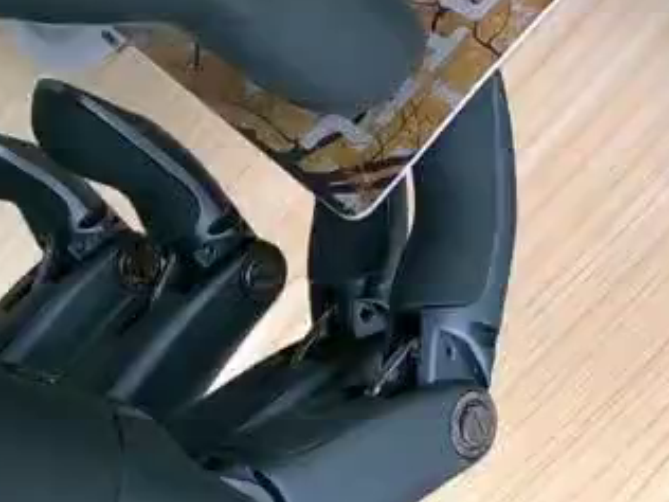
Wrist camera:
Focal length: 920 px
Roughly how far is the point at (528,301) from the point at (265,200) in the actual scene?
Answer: Around 8.2 cm.
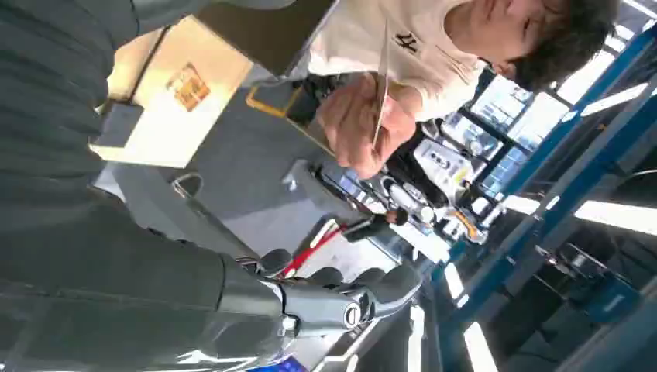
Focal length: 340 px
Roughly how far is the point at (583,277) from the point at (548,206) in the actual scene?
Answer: Around 207.9 cm.
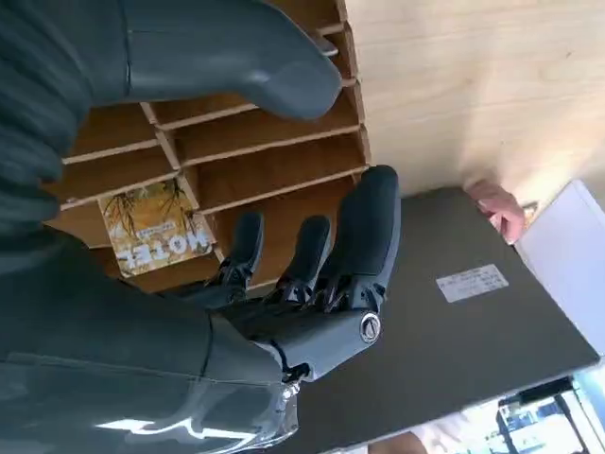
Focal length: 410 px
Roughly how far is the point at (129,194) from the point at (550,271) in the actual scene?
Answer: Around 66.4 cm.
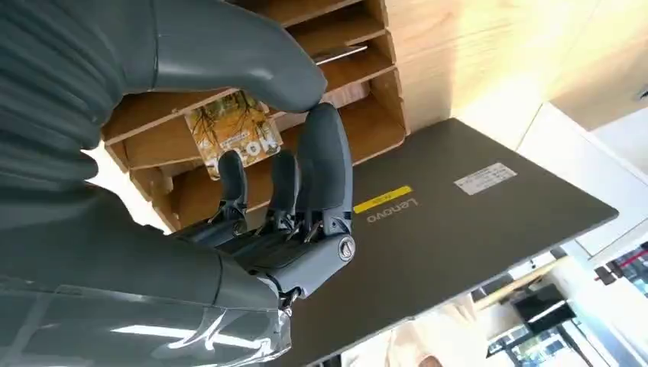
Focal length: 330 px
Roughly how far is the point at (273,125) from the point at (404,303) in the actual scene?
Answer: Around 18.2 cm.
